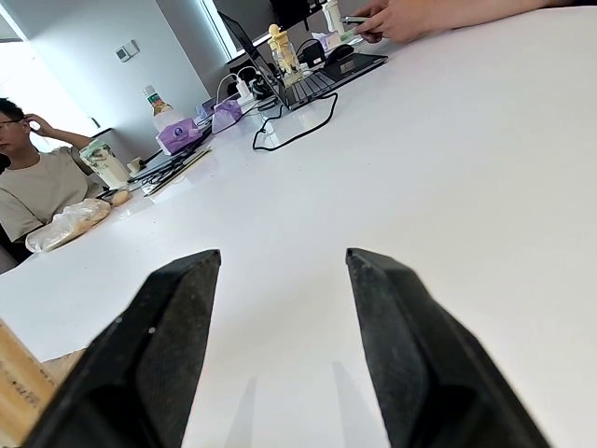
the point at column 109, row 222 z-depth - 0.588 metres
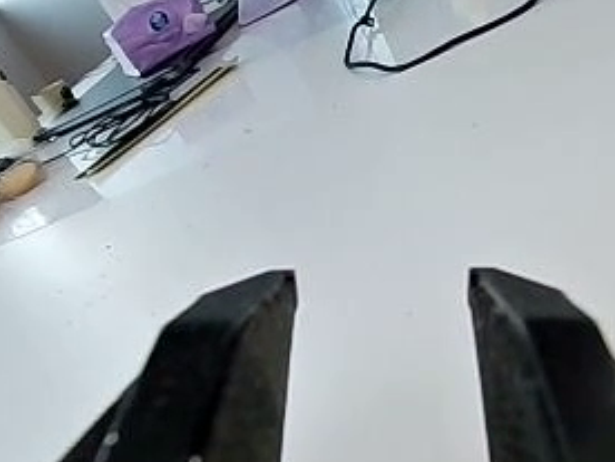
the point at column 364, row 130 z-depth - 0.407 metres
